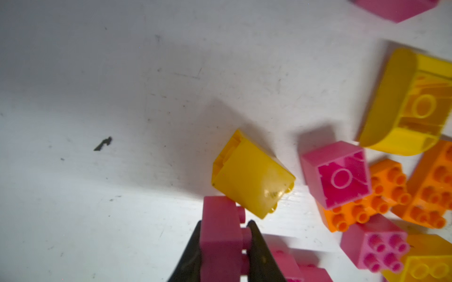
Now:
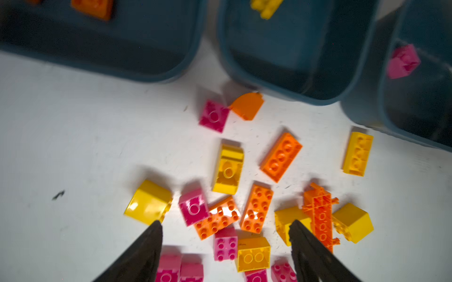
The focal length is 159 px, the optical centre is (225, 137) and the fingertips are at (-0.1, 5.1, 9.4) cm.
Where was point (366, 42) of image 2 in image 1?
out of view
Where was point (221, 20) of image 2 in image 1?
out of view
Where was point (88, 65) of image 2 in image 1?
out of view
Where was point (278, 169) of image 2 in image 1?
out of view
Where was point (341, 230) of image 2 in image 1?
out of view
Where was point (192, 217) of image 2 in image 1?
[336, 192]
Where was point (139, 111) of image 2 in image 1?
out of view
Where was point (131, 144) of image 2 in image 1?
[220, 49]
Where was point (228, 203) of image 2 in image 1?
[391, 171]
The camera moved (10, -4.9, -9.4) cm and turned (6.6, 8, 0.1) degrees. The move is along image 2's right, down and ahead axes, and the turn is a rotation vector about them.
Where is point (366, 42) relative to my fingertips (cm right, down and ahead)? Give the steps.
Same point in image 1: out of view, so can't triangulate
Estimated depth ≈ 17.1 cm
Right of the camera ≈ 15.3 cm
Down from the camera ≈ -9.6 cm
From the fingertips = (right, down, depth) − fingertips = (15.3, -9.6, 17.1) − (-0.1, 5.1, 9.4) = (15.4, -14.7, 7.7) cm
Between the fingers? no
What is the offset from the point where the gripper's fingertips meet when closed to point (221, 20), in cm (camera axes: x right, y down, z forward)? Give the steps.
Same point in image 1: out of view, so can't triangulate
Estimated depth ≈ 14.2 cm
Right of the camera ≈ -0.3 cm
Down from the camera ≈ -9.8 cm
From the fingertips = (right, down, depth) − fingertips = (-0.3, -9.8, 14.2) − (-0.1, 5.1, 9.4) = (-0.2, -14.9, 4.8) cm
Between the fingers? no
